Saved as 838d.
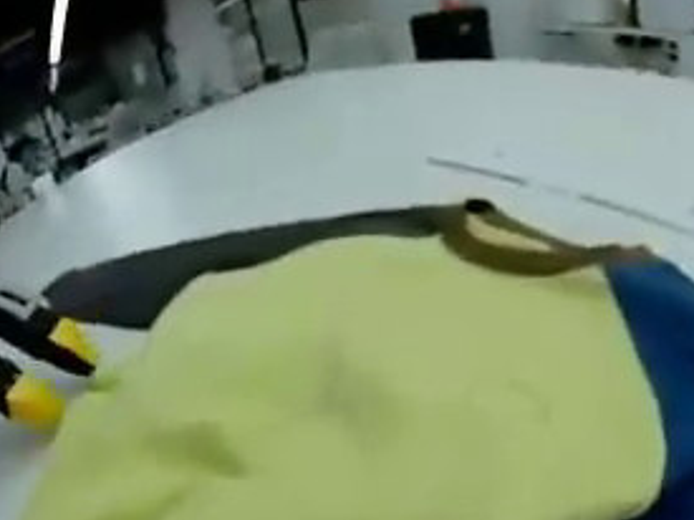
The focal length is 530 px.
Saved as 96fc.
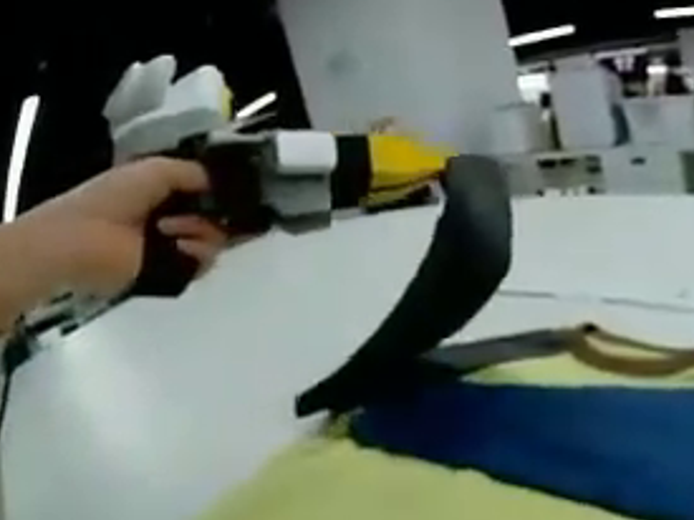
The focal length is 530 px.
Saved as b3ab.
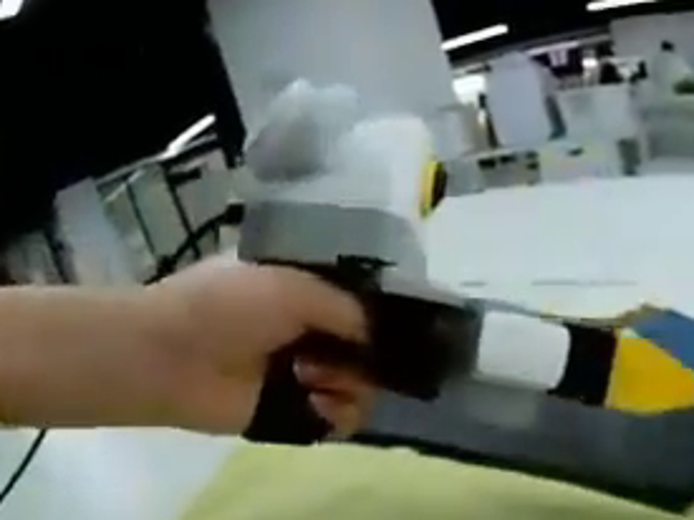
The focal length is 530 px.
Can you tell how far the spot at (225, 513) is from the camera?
0.306 metres
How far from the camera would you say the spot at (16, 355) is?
0.162 metres
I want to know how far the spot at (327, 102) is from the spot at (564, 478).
0.202 metres
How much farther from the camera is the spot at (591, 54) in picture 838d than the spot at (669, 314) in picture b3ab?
2.104 metres
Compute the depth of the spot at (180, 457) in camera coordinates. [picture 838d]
0.210 metres
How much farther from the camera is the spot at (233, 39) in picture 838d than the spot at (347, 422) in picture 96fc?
5.046 metres
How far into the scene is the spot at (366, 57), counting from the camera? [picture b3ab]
3.201 metres
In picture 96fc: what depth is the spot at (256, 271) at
1.342 metres
